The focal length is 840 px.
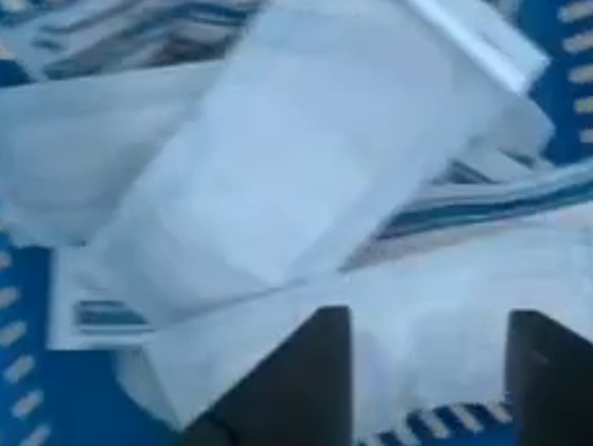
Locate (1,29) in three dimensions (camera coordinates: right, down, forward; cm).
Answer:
(-4.8, -3.1, 13.8)

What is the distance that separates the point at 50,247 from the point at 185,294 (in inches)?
1.20

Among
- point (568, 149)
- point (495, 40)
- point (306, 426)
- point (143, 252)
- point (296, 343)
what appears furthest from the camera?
point (568, 149)

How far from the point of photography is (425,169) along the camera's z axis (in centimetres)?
13.5

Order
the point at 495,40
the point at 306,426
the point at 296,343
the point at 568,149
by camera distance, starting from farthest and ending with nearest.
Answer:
the point at 568,149 → the point at 495,40 → the point at 296,343 → the point at 306,426

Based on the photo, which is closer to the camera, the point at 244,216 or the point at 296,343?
the point at 296,343

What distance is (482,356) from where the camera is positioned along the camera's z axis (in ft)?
0.501

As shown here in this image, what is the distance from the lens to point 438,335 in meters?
0.152

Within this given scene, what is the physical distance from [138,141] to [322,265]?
0.127 ft

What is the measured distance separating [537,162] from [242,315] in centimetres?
7.8

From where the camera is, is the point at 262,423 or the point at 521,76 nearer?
the point at 262,423

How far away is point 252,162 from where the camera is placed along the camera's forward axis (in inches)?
5.58

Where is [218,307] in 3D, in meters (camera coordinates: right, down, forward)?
(-0.014, 0.015, 0.154)

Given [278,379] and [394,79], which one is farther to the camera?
[394,79]

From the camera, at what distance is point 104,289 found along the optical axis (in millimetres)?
156

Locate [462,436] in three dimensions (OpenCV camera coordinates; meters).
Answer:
(0.031, 0.040, 0.158)

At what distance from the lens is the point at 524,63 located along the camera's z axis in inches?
5.06

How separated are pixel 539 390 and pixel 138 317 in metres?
0.089

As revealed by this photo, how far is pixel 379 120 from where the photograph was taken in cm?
13.1

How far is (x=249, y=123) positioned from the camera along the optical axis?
0.455 ft

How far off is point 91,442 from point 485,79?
0.113 metres

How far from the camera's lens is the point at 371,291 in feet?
0.491

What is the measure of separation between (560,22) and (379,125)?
7.7 cm
